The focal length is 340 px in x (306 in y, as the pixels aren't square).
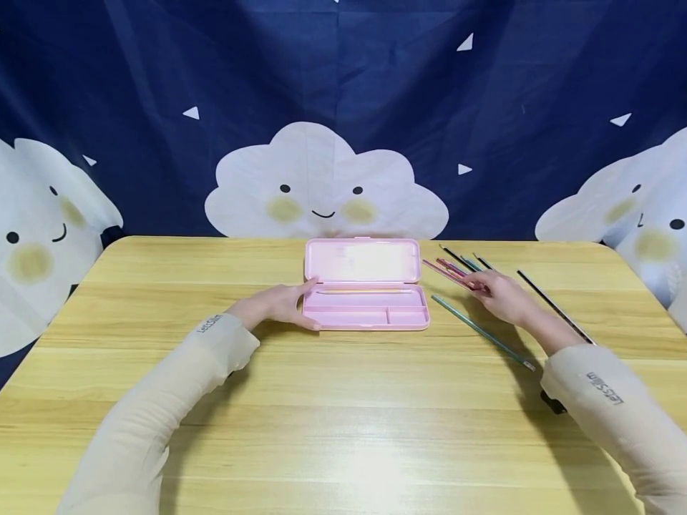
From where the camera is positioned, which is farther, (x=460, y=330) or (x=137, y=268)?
(x=137, y=268)

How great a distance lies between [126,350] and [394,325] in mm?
410

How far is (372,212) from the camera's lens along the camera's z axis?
63.4 centimetres

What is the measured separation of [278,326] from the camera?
53.4cm

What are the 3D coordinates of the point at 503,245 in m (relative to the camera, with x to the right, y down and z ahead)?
(0.314, -0.025, 0.668)

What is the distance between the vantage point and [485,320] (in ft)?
1.78

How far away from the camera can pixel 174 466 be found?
1.269 feet

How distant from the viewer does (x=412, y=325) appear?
0.53 metres

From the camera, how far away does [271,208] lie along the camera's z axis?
62.1 cm

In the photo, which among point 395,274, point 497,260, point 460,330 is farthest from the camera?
point 497,260

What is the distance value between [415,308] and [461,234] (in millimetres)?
222

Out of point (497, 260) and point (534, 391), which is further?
point (497, 260)

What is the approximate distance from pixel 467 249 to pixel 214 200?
493 millimetres

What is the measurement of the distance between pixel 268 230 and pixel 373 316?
0.28 meters

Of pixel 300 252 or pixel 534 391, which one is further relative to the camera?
pixel 300 252

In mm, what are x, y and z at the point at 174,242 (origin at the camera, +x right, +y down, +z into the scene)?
(-339, -32, 663)

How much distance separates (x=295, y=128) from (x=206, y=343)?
0.36m

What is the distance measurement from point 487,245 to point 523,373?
28.4 centimetres

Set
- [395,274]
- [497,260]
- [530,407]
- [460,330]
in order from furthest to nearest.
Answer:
[497,260], [395,274], [460,330], [530,407]

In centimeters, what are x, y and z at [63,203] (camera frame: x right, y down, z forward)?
(-48.5, -10.3, 56.7)

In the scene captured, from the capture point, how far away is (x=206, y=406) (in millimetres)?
438

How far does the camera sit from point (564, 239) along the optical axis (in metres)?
0.68

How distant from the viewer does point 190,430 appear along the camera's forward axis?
0.42 m
